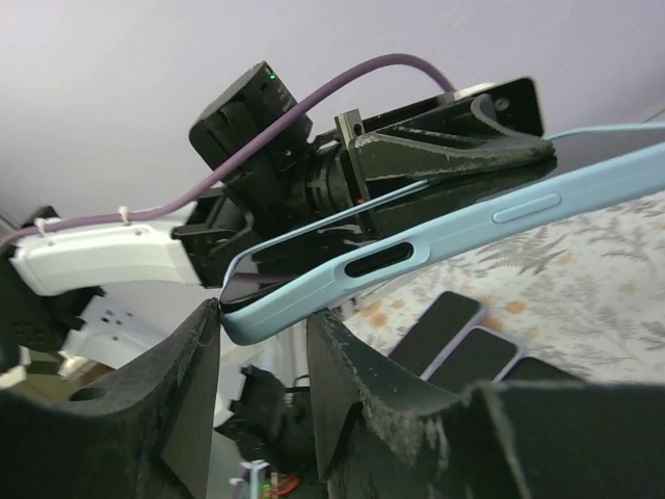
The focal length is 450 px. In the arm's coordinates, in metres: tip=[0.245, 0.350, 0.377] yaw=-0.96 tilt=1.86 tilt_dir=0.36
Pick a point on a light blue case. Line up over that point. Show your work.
Light blue case: pixel (655, 168)
Where the gripper would land: (263, 309)
Gap right in the picture ≈ 0.110 m
Gap up in the picture ≈ -0.010 m (as if seen from straight overhead; perspective puts the point's pixel above the landing spot)
Picture right, in the arm's axes = (cos(yaw), sin(yaw)) = (cos(-0.96), sin(-0.96)) = (0.574, -0.819)
Picture up, in the arm's axes = (-sin(yaw), cos(yaw)) = (0.819, 0.574)
Move = gap right · picture right + gap up · picture up = 0.110 · (0.574, -0.819) + (-0.010) · (0.819, 0.574) = (0.055, -0.096) m
New position = tip + move = (0.245, 0.350) + (0.055, -0.096) = (0.300, 0.254) m
Length of the move = √(0.055² + (-0.096)²) = 0.111 m
Lined up to begin with (within 0.02 m)? 0.111 ≥ 0.02, so no
